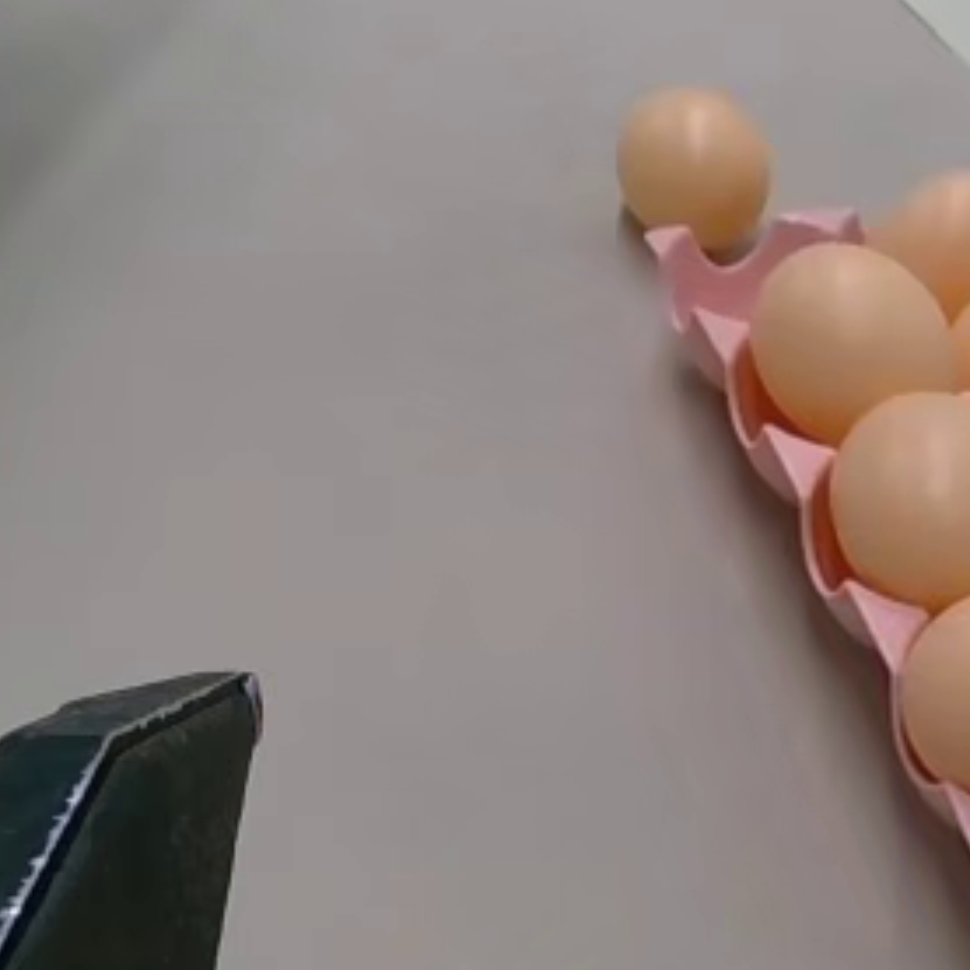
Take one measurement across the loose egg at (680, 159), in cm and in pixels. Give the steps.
Physical span ≈ 4.3 cm
Edges: (622, 138), (773, 194)
Span in pixels = √((773 - 622)² + (194 - 138)²) = 161 px
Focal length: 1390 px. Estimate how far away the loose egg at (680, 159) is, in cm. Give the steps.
Depth = focal length × physical span / span in pixels = 1390 × 4.3 / 161 = 37.1 cm
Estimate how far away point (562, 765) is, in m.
0.263
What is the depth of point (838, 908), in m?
0.249
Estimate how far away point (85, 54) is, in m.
0.432
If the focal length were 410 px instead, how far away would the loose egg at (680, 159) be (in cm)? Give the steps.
Depth = focal length × physical span / span in pixels = 410 × 4.3 / 161 = 11.0 cm
